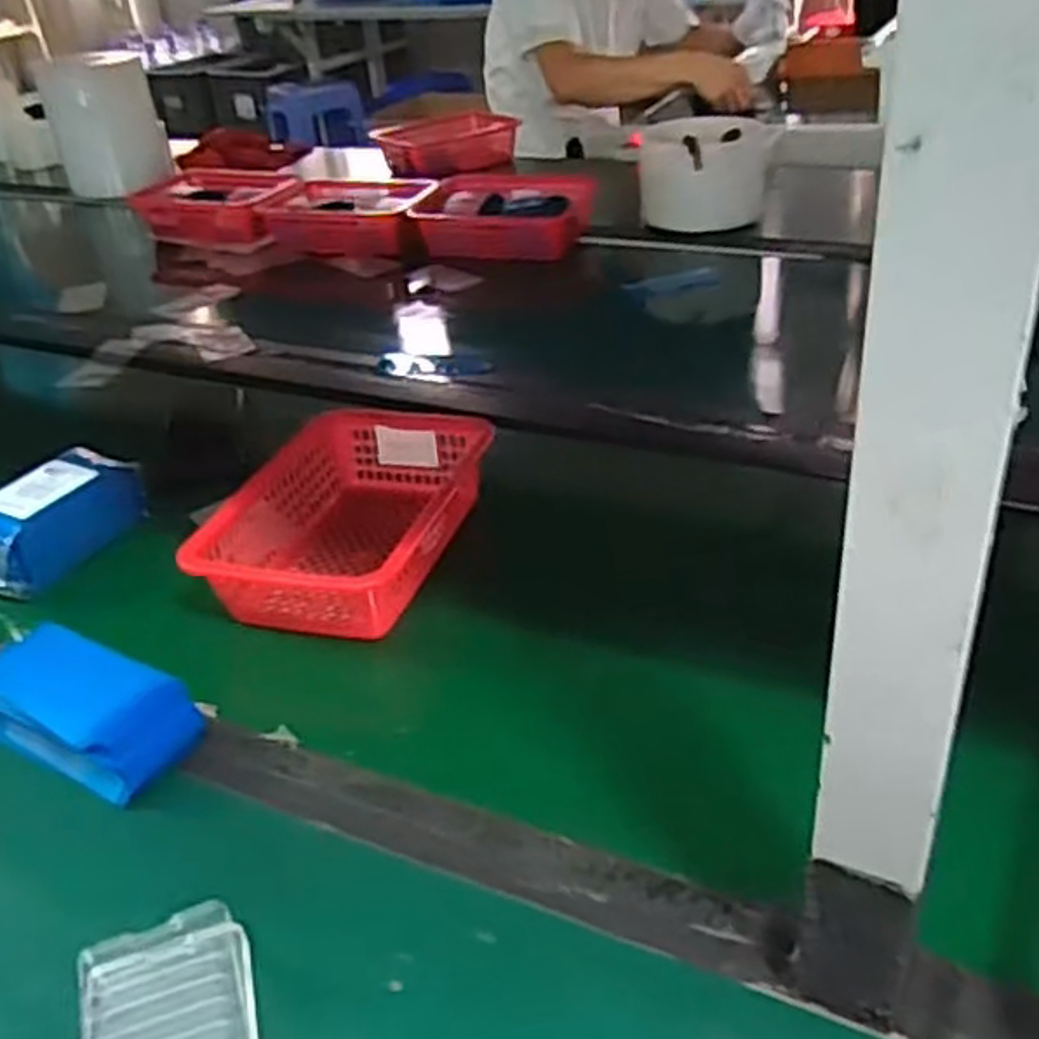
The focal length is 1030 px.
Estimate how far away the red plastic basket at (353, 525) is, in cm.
75.8
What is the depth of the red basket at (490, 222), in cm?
137.3
